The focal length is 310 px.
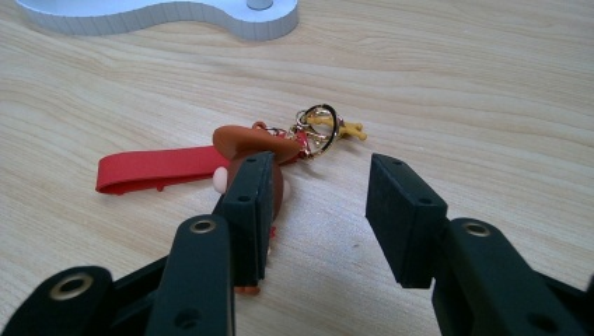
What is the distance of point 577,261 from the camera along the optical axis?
13.8 cm

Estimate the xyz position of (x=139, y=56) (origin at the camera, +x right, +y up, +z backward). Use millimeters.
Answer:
(-111, 80, -215)

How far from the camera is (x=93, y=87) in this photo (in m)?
0.198

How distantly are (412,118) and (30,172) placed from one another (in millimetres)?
218

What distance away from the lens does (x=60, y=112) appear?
186 millimetres

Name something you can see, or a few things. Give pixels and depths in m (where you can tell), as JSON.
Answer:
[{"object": "white stand", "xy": [210, 17], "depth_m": 0.233}, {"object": "gold ring", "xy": [318, 129]}, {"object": "red strap", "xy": [157, 170], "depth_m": 0.150}]

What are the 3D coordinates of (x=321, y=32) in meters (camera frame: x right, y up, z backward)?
(0.020, 0.104, -0.231)

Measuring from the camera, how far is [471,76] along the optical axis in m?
0.206

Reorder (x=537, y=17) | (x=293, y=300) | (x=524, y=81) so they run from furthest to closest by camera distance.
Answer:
(x=537, y=17) → (x=524, y=81) → (x=293, y=300)

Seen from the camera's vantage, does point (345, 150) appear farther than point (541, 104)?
No

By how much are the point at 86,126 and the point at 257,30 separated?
0.129 metres

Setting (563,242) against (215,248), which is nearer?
(215,248)

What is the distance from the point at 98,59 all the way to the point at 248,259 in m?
0.213

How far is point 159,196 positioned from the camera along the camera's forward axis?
0.507 feet

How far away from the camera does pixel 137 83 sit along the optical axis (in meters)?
0.200

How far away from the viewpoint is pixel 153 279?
67 millimetres

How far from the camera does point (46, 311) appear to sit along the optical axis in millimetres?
51

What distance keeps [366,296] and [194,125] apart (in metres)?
0.131
